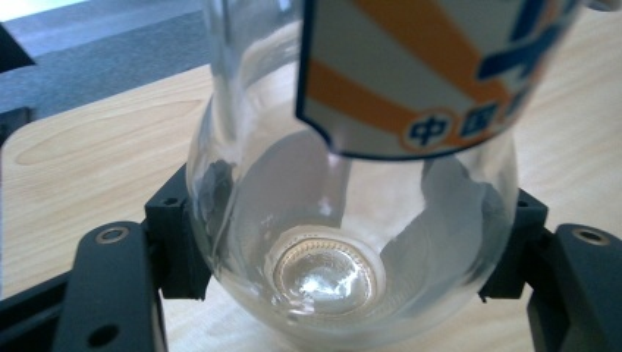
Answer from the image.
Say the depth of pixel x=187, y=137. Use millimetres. The depth is 240 mm.
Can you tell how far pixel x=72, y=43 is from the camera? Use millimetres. 1262 mm, roughly.
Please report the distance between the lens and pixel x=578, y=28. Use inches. 11.6 in.
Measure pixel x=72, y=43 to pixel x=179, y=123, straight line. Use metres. About 1.413 m apart.
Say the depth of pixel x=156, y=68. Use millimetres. Maybe 1195 mm.
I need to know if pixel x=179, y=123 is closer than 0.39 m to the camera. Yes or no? Yes.
